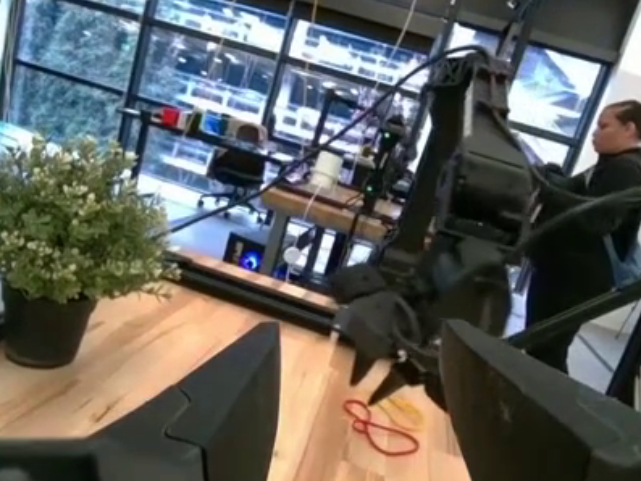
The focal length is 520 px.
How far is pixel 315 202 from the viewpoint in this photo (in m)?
2.13

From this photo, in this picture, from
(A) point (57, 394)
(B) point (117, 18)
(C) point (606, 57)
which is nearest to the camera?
(A) point (57, 394)

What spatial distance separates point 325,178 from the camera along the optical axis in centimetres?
237.8

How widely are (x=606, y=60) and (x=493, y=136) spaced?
4263 millimetres

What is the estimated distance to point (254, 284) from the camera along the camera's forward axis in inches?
34.44

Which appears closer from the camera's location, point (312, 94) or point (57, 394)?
point (57, 394)

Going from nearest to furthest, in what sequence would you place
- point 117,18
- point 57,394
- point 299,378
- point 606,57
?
point 57,394, point 299,378, point 606,57, point 117,18

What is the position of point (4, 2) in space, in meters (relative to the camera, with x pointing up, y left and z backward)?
(1.978, 2.629, -4.342)

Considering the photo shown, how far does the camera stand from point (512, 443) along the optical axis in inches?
2.95

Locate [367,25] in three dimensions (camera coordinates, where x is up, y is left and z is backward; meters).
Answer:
(1.709, -0.372, -4.186)

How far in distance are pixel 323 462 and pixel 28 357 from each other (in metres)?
0.29

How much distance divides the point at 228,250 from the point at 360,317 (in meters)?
2.60

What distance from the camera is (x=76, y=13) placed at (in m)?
4.56

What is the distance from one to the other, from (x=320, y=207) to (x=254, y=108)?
8.471 feet

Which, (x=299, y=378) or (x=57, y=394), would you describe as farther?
(x=299, y=378)

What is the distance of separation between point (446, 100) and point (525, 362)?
607 mm

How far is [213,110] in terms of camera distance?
4.46 m

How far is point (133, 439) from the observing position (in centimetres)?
6.0

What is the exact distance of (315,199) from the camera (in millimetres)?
2181

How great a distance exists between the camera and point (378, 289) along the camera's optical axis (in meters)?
0.58

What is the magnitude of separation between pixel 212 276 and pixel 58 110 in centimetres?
455.1

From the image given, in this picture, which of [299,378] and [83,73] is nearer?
[299,378]

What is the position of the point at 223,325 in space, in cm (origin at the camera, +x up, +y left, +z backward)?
(-11.7, 13.3, -71.9)
